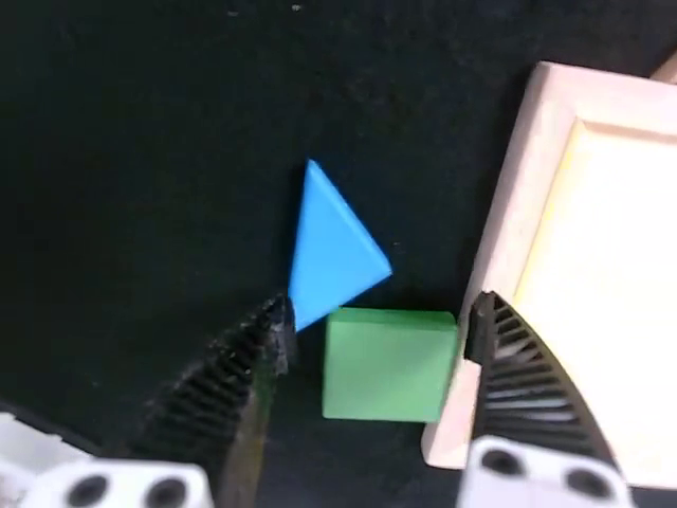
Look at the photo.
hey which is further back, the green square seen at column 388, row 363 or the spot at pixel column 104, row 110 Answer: The green square seen at column 388, row 363.
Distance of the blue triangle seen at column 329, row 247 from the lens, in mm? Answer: 123 mm.
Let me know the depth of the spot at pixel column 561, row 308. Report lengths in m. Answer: 0.136 m.
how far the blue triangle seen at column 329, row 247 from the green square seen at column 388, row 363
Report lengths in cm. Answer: 3.9 cm.
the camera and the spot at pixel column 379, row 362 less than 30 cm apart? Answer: Yes.
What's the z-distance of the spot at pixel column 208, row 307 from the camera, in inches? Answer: 5.4 in.
